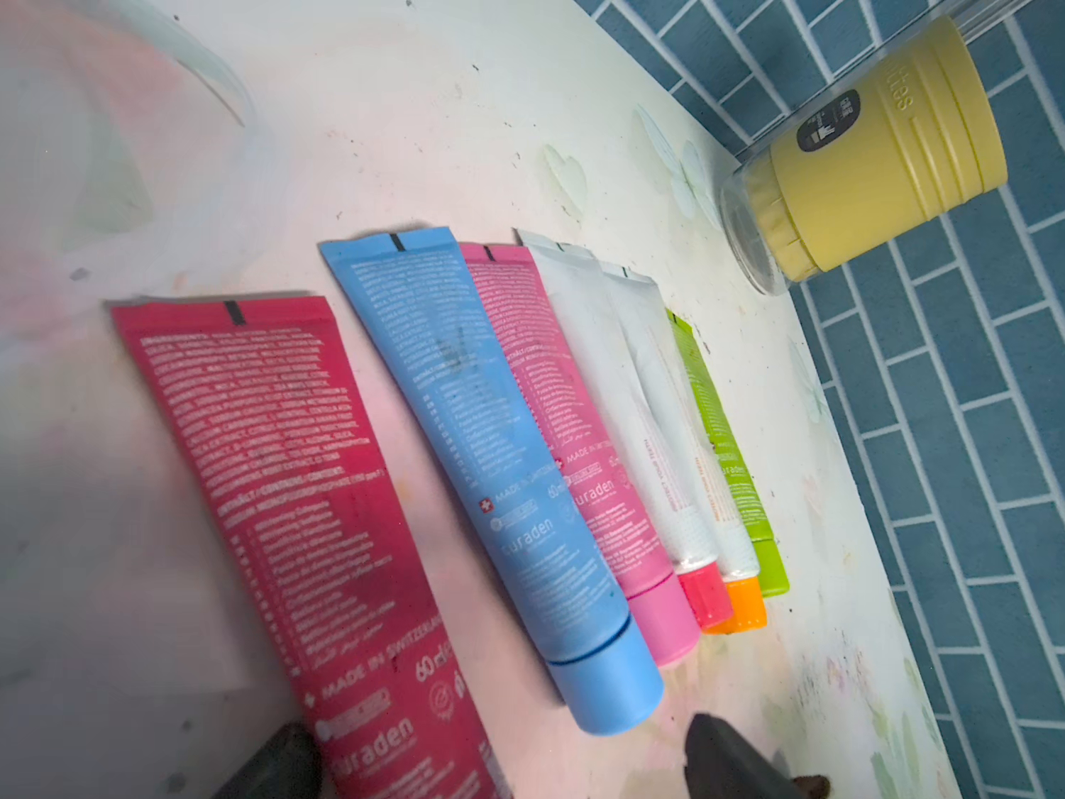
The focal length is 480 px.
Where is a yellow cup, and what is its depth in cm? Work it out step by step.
Location: (868, 162)
Edge pixels: (841, 93), (909, 230)
Span in the image = sqrt((909 - 841)^2 + (230 - 93)^2) = 153 px
Physical span: about 10.7 cm
Distance = focal length * physical span / span in the image = 480 * 10.7 / 153 = 33.6 cm
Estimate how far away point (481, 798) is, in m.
0.101
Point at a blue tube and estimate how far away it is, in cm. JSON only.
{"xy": [500, 458], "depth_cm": 13.6}
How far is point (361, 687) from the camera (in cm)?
9.4
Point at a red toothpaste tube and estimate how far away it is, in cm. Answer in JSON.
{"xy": [293, 501], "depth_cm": 9.8}
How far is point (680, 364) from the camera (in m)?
0.230
